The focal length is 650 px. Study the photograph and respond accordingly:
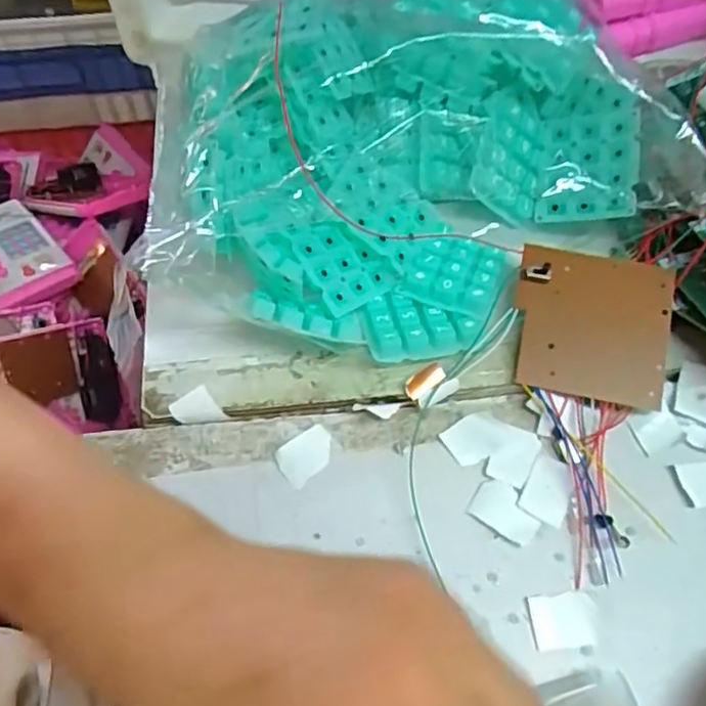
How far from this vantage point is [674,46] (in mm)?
423

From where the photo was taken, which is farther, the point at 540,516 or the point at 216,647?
the point at 540,516

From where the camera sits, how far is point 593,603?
28.0 cm

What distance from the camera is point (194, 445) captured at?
0.311 meters

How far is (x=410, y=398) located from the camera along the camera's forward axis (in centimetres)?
31.0

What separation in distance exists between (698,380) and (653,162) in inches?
4.70

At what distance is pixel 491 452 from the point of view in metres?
0.310

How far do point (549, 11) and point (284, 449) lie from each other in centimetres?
27.8

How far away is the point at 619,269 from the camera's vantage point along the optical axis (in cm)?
33.1

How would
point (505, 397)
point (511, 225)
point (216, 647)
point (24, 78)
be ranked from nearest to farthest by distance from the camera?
1. point (216, 647)
2. point (505, 397)
3. point (511, 225)
4. point (24, 78)

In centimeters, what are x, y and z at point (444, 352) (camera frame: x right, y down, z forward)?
(4.5, 0.0, 31.9)

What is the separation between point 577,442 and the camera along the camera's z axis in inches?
12.25

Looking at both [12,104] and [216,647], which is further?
[12,104]

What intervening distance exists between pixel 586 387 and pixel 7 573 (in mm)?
254

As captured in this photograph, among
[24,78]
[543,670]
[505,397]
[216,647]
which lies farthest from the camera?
[24,78]

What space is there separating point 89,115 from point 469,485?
0.923 m

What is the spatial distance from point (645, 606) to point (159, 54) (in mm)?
431

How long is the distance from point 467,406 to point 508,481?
41 mm

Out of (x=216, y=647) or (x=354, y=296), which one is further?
(x=354, y=296)

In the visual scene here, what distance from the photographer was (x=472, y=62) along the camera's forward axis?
0.341 meters

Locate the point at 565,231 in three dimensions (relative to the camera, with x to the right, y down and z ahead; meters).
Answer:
(0.118, -0.068, 0.364)

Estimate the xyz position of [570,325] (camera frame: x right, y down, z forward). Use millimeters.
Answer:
(107, -13, 323)

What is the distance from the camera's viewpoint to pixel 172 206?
0.292 meters
